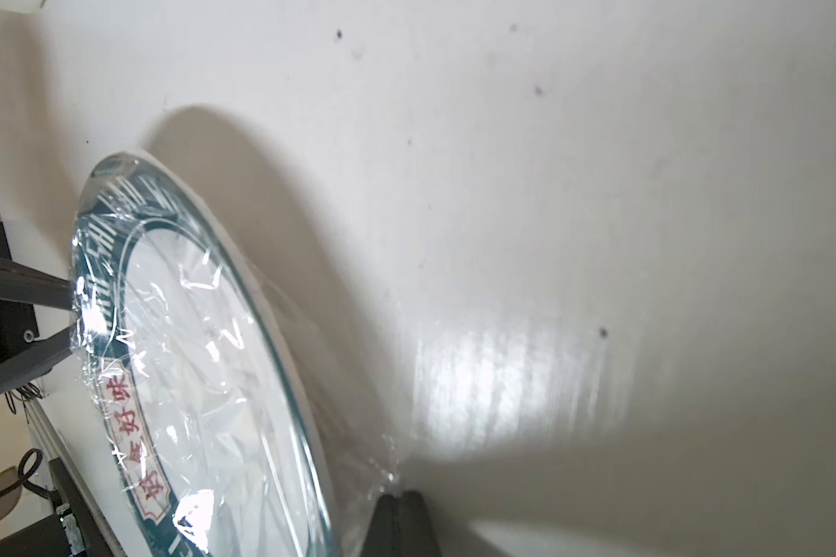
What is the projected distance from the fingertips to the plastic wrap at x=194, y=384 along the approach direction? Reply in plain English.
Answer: About 5.2 cm, forward only.
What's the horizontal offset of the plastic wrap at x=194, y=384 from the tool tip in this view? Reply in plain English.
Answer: 7.1 cm left.
